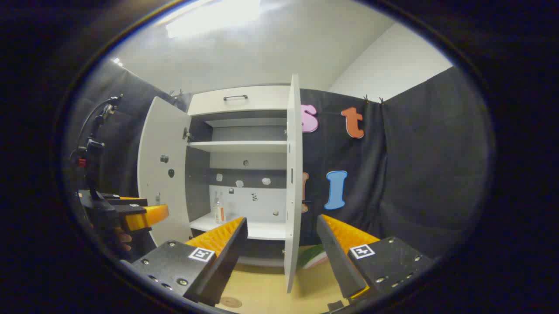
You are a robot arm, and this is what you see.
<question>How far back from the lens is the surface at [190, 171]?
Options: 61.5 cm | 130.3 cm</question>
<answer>61.5 cm</answer>
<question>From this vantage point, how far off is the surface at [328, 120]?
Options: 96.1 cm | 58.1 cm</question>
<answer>96.1 cm</answer>
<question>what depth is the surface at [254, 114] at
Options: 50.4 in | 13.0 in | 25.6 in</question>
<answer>25.6 in</answer>
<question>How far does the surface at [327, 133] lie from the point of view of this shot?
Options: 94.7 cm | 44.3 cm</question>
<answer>94.7 cm</answer>
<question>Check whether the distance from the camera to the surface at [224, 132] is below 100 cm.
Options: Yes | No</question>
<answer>Yes</answer>
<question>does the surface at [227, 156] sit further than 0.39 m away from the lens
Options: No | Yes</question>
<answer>Yes</answer>
